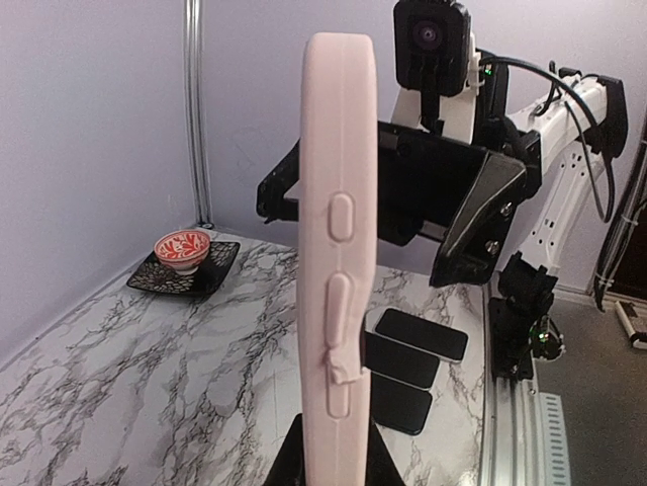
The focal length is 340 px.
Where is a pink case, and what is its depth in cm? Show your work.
Pixel: (338, 207)
Edge pixels: (299, 259), (375, 260)
Apparent span = sqrt((375 - 299)^2 + (260 - 259)^2) = 76 px
Physical span ≈ 1.2 cm
Depth = focal length * physical span / apparent span = 340 * 1.2 / 76 = 5.4 cm
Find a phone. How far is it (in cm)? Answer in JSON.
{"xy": [426, 334], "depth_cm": 51.1}
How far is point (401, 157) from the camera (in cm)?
18.6
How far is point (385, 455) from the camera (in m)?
0.068
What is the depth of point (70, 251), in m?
0.524
